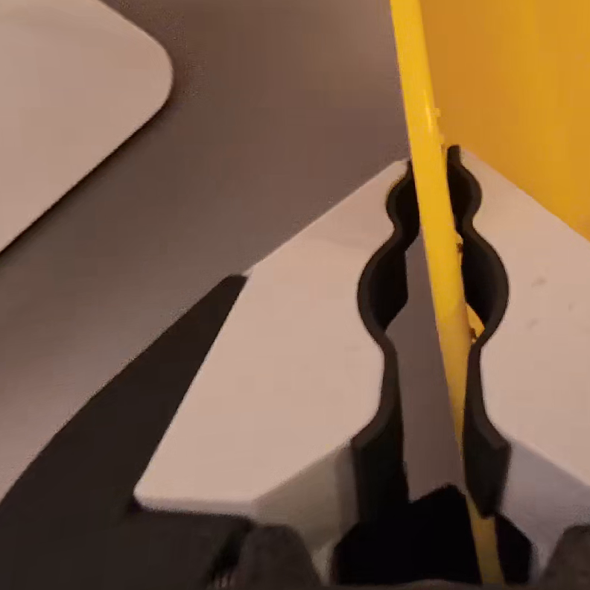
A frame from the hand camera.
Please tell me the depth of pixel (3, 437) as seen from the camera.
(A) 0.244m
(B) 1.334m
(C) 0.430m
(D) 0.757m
A
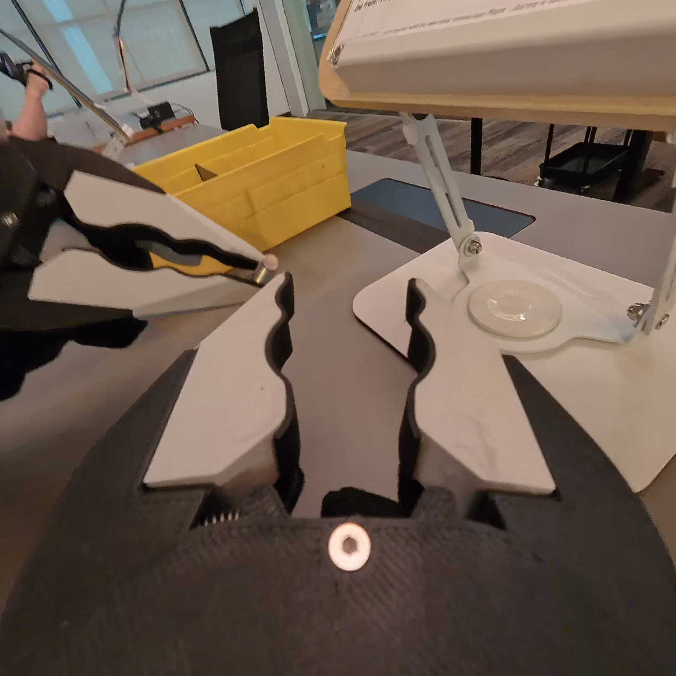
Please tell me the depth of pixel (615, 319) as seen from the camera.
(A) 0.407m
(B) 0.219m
B
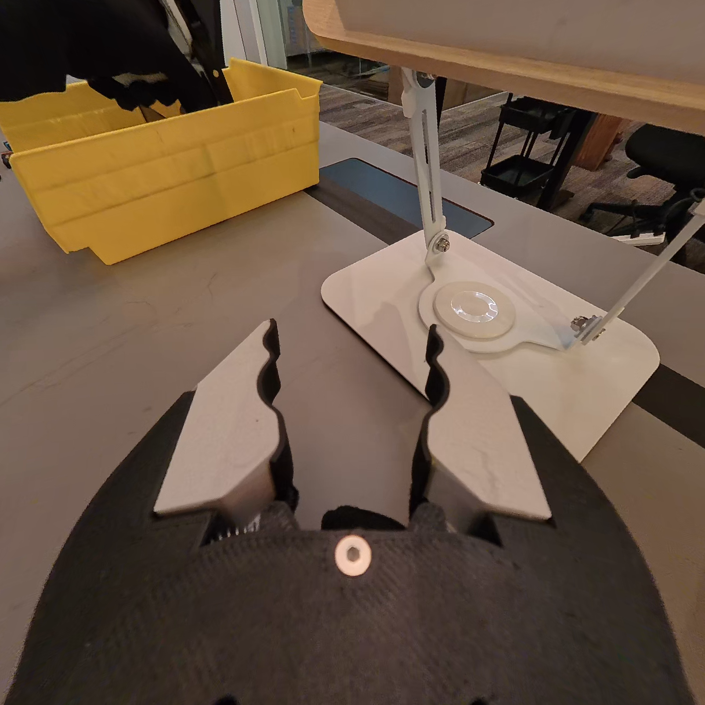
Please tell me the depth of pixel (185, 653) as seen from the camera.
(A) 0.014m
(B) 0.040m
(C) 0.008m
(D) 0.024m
B
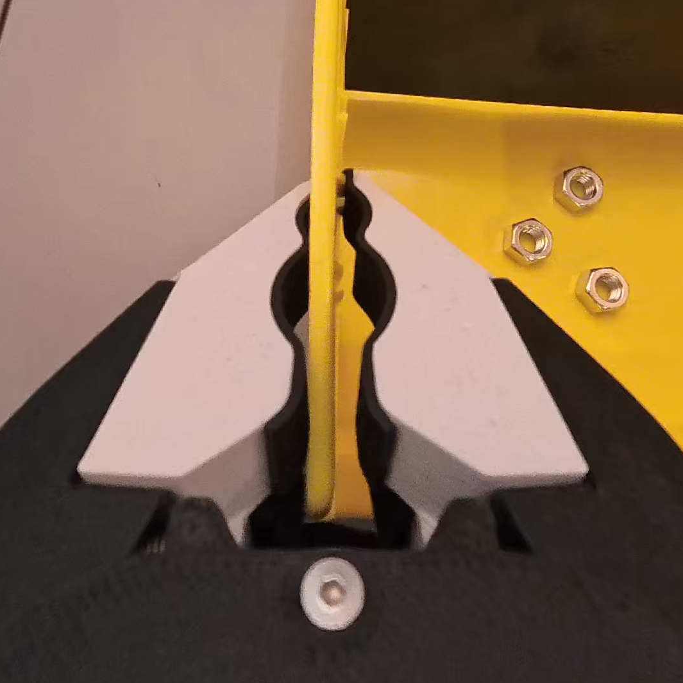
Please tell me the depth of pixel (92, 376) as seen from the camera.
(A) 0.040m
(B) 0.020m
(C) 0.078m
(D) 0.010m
C
